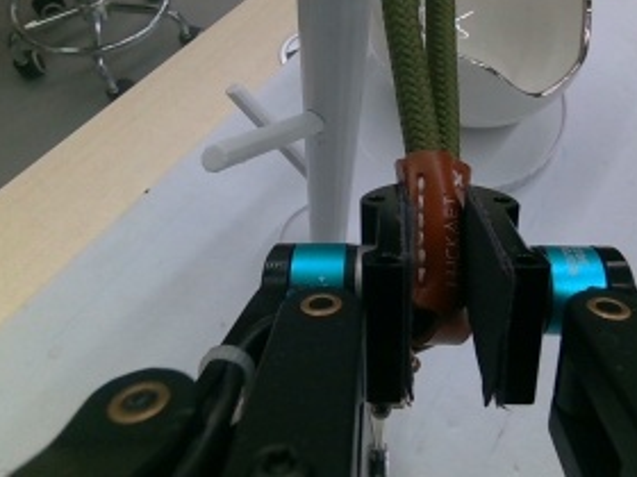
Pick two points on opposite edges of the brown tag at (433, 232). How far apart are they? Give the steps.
True span ≈ 4.0 cm
Endpoints: (433, 151), (433, 337)
Span in the image = 337 - 151 = 186 px
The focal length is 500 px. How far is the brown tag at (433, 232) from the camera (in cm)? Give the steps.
Depth = focal length · true span / span in the image = 500 · 4.0 / 186 = 10.8 cm
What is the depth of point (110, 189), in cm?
31.3
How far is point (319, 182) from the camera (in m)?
0.200
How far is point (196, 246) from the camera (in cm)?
28.0
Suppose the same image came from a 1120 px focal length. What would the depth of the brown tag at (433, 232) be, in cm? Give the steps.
Depth = focal length · true span / span in the image = 1120 · 4.0 / 186 = 24.1 cm
